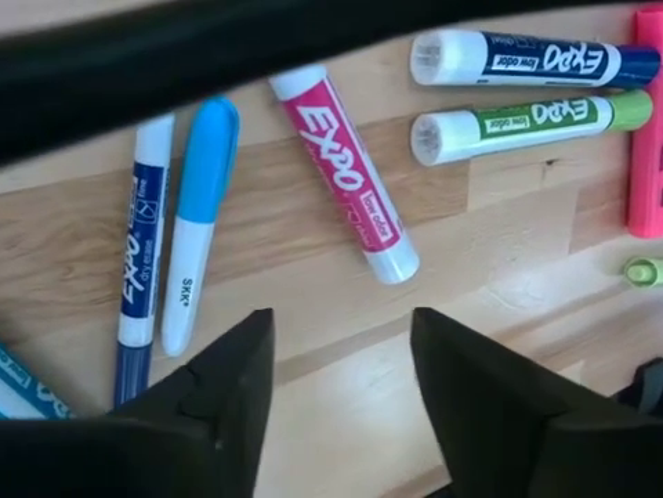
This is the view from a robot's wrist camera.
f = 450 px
For a viewer looking at a mirror reflection of this photo, which item sits on the left-hand side, the blue-capped marker at column 210, row 157 or the yellow-capped marker at column 652, row 271? Format: JSON
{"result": "the yellow-capped marker"}
If the camera were pointing due south, would the yellow-capped marker at column 652, row 271 be west or east of the blue-capped marker at column 210, row 157? Format: JSON
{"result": "west"}
